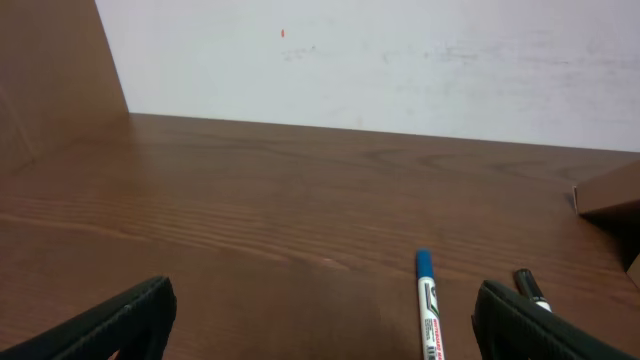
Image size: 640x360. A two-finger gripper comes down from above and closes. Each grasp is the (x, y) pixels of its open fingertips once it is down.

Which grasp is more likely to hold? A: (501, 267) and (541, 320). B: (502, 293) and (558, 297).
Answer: B

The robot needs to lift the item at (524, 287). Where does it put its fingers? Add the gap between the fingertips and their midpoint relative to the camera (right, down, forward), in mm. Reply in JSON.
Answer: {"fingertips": [[508, 288], [546, 291]], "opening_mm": 34, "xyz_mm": [190, 101, 299]}

